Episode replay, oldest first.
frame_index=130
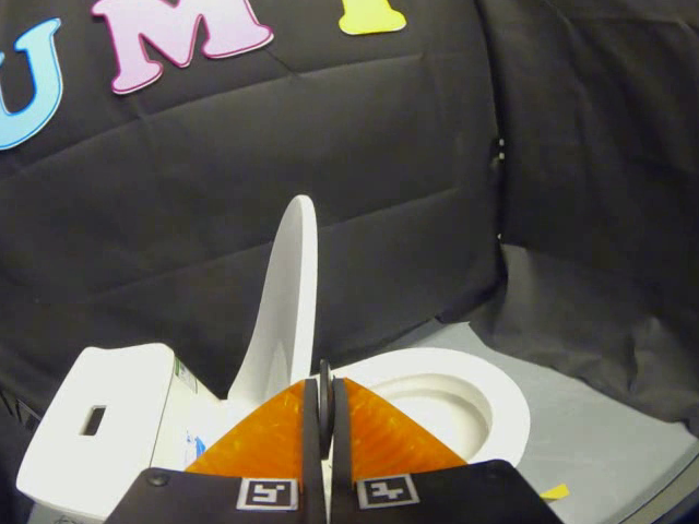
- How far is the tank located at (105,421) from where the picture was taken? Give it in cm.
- Roughly 32.0 cm from the viewpoint.
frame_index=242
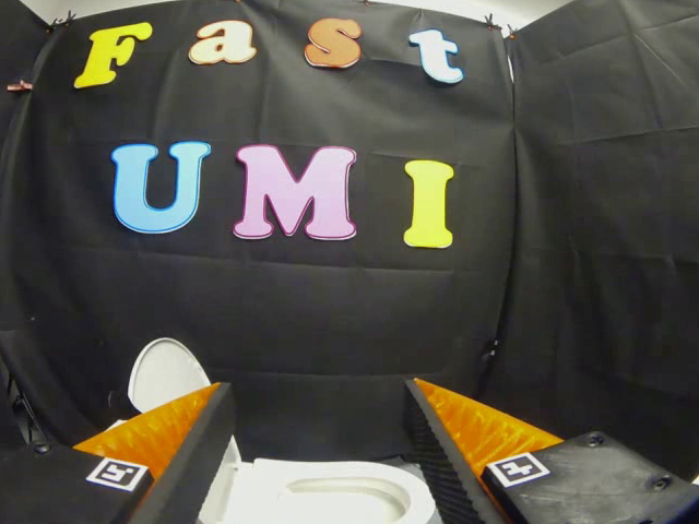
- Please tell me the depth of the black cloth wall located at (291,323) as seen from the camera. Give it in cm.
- It's about 99.2 cm away.
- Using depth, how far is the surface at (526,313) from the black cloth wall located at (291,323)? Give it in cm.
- Estimated: 76.5 cm.
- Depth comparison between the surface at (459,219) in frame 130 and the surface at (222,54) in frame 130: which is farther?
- The surface at (459,219) in frame 130 lies farther out.
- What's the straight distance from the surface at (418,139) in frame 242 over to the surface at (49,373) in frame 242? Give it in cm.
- My estimate is 152.1 cm.
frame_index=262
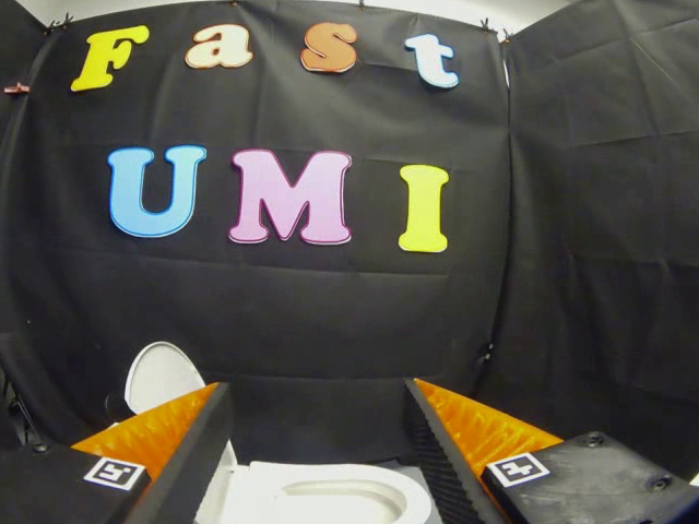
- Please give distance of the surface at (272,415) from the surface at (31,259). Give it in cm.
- 95.7 cm or so.
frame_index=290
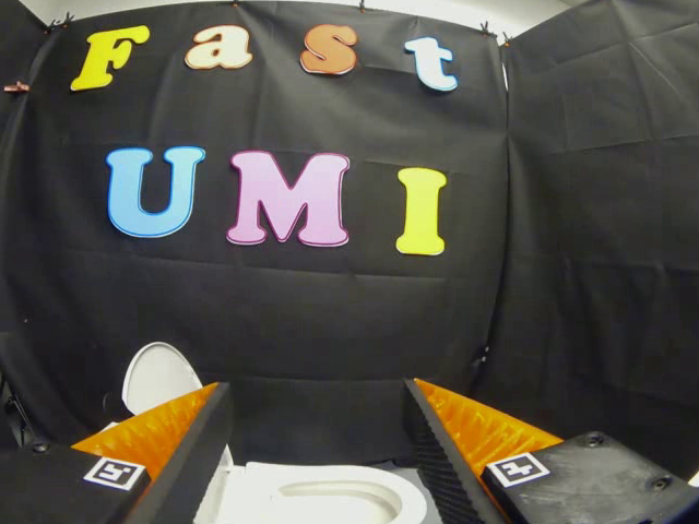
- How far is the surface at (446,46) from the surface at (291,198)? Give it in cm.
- Best guess: 97.0 cm.
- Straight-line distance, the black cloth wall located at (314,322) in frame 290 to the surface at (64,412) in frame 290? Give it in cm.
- My estimate is 94.8 cm.
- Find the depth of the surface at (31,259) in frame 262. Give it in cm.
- The camera is 80.3 cm from the surface at (31,259) in frame 262.
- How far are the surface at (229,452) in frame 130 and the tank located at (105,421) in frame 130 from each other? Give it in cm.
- About 38.3 cm.
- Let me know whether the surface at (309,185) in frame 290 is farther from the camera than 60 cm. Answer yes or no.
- Yes
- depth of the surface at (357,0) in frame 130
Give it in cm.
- Somewhere near 58.5 cm.
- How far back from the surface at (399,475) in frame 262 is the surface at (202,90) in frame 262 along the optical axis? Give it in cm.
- Close to 27.6 cm.
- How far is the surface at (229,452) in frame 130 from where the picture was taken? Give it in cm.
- I'd say 8.8 cm.
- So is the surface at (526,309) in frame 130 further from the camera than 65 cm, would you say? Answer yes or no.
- Yes
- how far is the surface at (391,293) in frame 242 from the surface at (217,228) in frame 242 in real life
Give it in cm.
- roughly 54.4 cm
